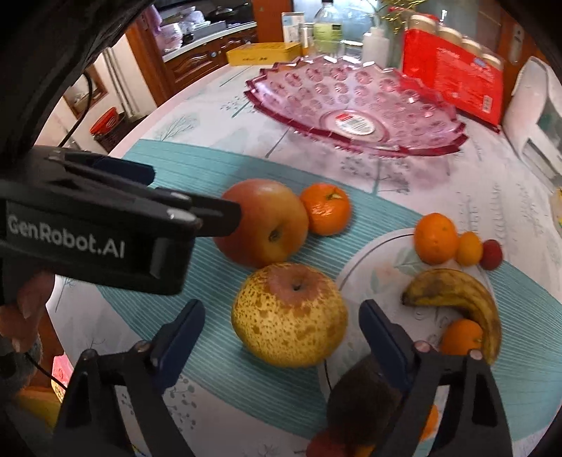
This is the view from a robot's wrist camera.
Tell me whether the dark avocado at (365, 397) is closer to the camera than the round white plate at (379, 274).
yes
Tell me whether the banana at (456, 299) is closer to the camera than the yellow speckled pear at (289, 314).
no
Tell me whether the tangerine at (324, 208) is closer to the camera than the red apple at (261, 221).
no
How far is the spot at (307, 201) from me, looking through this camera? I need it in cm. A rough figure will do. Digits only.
17
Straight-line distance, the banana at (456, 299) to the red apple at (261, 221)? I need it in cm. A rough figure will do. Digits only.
17
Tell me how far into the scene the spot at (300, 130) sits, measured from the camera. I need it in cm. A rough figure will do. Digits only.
16
